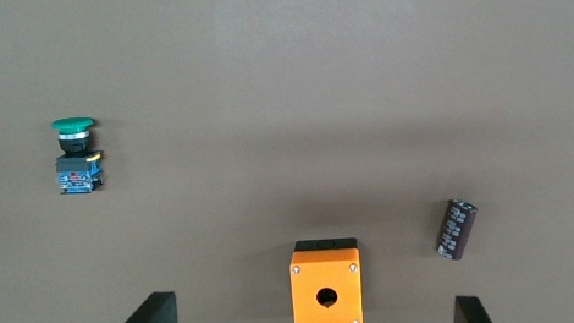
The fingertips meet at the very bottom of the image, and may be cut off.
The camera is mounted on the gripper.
**In order to align with the button at pixel (76, 155), should the arm translate left or right?**
left

**If I'm looking through this camera, how far away is the button at pixel (76, 155)?**
49.7 centimeters

